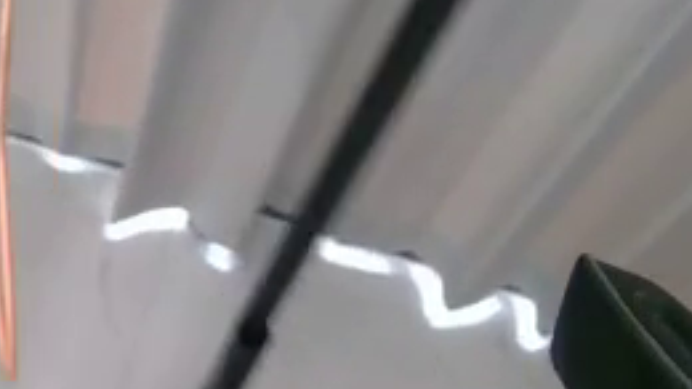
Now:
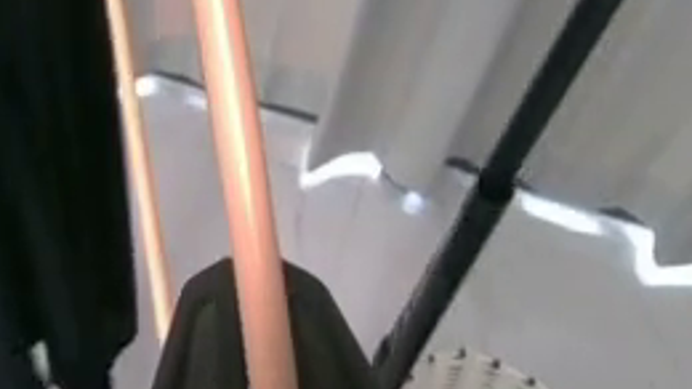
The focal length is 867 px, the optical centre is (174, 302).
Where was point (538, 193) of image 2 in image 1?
[338, 237]
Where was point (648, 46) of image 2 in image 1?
[426, 110]
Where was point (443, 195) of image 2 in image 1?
[251, 250]
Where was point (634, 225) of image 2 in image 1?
[423, 266]
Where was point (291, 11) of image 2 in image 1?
[89, 62]
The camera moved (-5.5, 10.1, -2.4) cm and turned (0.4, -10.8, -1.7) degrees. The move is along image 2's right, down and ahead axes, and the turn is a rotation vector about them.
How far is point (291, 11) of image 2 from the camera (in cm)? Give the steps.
Same point in image 1: (89, 62)
Lens distortion: small
Corrected for the turn = (89, 62) rotated by (-0.4, 10.8, 1.7) degrees = (260, 69)
Shift in y = 69 − 11 = 58 px
Pixels from centre = 69 − 302 = -233 px
Depth = (focal length × move down − pixels from centre × move ahead) / shift = (867 × 10.1 − (-233) × (-2.4)) / 58 = (8756.7 − 559.2) / 58 = 8197.5 / 58 = 141.3 cm
